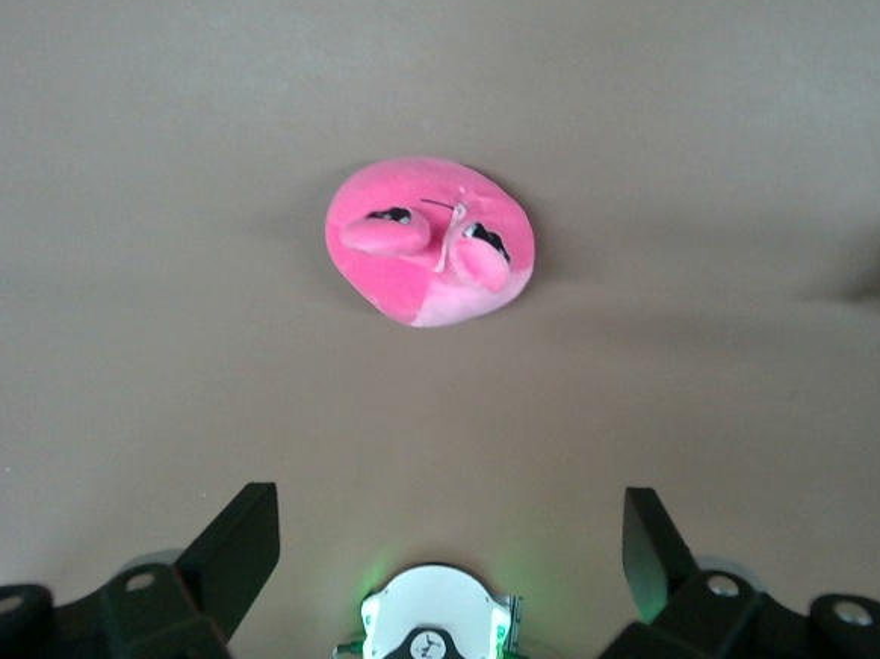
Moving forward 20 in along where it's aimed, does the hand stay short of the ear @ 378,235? No
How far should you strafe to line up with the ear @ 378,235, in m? About 0.068 m to the left, I think.
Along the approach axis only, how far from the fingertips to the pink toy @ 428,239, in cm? About 28.2 cm.
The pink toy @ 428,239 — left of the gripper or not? Yes
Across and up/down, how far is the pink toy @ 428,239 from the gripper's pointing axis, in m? You'd move 0.035 m to the left and 0.085 m up.
